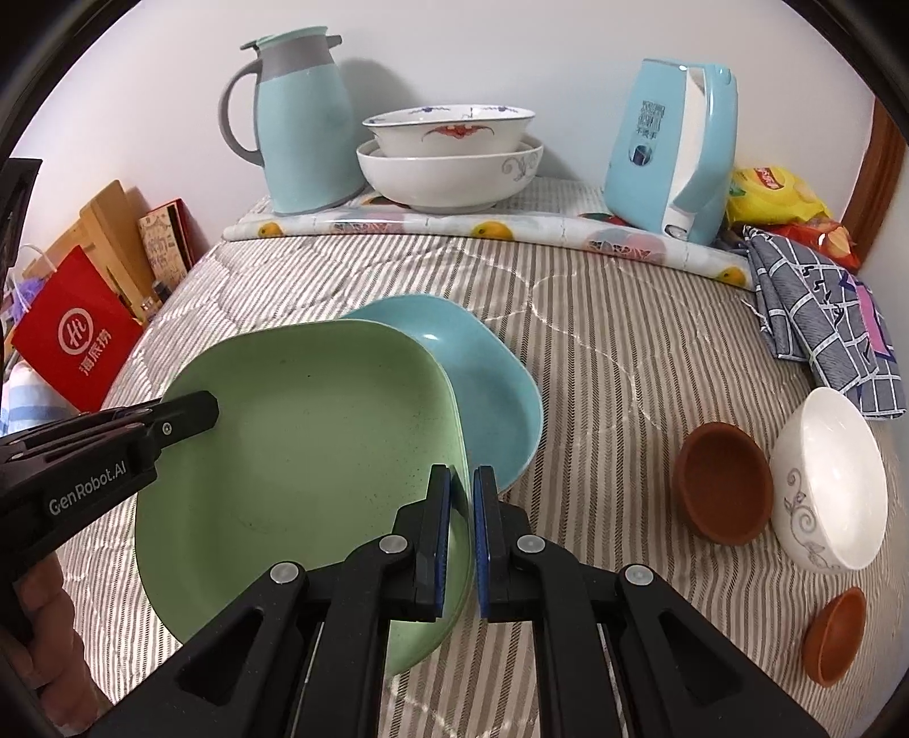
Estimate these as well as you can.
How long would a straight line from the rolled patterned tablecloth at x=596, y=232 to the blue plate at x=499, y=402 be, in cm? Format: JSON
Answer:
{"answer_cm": 19.6}
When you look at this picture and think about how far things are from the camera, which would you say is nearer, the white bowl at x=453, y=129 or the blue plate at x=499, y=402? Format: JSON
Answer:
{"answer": "blue plate"}
